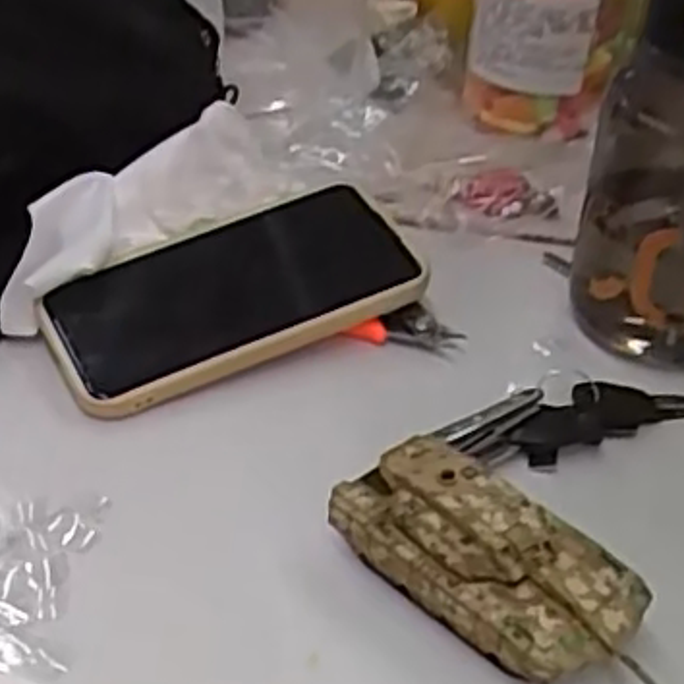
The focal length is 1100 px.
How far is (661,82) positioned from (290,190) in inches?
6.60

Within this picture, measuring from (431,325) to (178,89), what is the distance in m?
0.170

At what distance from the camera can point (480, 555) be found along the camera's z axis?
34.3cm

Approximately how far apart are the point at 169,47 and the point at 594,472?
0.989 ft

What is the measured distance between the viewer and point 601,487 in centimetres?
41.0

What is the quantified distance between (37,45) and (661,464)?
1.125 feet

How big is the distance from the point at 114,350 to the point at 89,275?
45mm

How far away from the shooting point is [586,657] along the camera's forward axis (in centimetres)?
32.9

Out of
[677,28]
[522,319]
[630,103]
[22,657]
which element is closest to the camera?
[22,657]

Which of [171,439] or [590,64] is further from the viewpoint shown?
[590,64]

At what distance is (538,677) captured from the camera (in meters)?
0.328

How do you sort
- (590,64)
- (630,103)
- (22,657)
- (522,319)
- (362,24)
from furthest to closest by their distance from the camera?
1. (362,24)
2. (590,64)
3. (522,319)
4. (630,103)
5. (22,657)

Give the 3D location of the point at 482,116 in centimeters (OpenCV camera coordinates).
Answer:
(7.3, -12.0, 62.7)

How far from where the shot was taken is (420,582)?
0.349 m

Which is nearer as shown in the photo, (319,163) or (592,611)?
(592,611)

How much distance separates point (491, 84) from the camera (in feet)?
2.016

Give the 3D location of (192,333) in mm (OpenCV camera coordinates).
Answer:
(-62, -3, 452)

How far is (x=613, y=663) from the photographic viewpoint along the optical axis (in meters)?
0.330

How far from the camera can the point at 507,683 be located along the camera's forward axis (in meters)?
0.338

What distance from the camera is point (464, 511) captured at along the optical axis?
13.88 inches

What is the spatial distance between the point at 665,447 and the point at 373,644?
14.7 cm

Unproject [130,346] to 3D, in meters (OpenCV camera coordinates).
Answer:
(-0.088, 0.002, 0.449)

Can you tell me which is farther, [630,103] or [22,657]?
[630,103]
